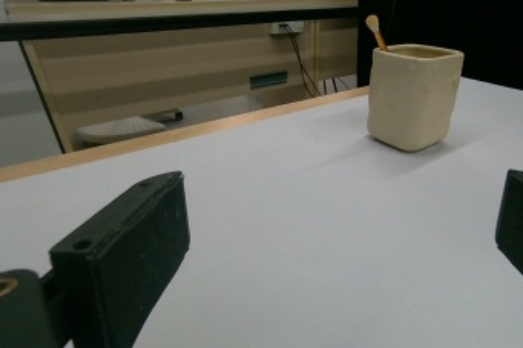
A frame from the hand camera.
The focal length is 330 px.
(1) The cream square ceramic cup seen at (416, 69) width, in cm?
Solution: Close to 9.7 cm.
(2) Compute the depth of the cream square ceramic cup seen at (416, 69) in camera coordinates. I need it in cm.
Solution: Close to 33.7 cm.
